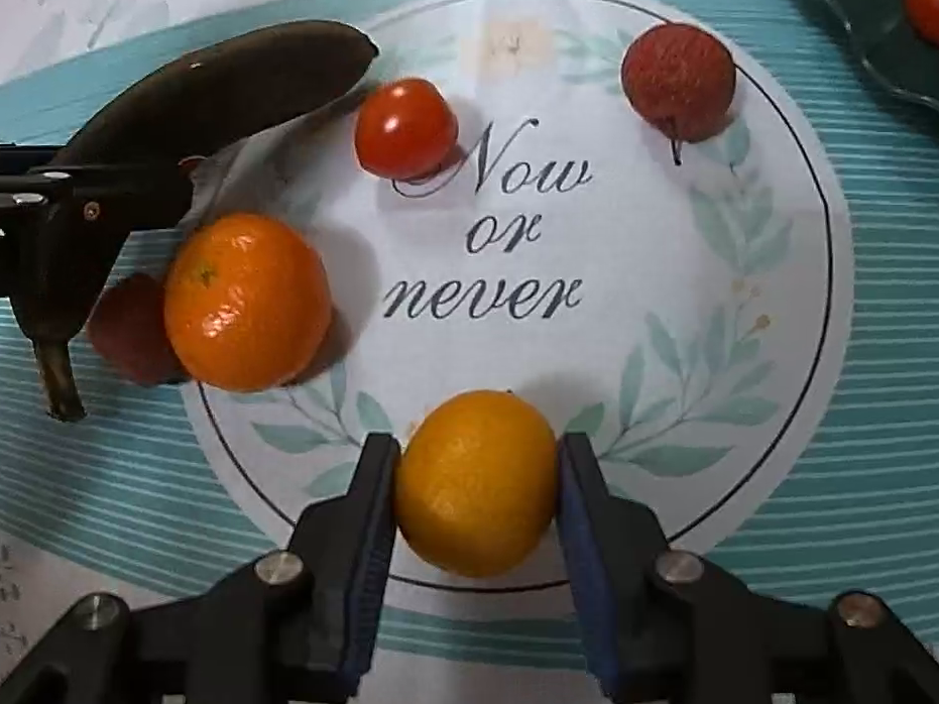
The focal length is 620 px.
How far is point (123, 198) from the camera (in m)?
0.140
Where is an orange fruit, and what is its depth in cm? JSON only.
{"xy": [246, 284], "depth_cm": 13.7}
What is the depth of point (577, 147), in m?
0.172
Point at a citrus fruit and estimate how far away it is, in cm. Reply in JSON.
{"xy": [475, 480], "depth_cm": 9.8}
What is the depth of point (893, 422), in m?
0.125
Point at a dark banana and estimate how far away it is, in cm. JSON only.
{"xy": [234, 89], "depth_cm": 16.2}
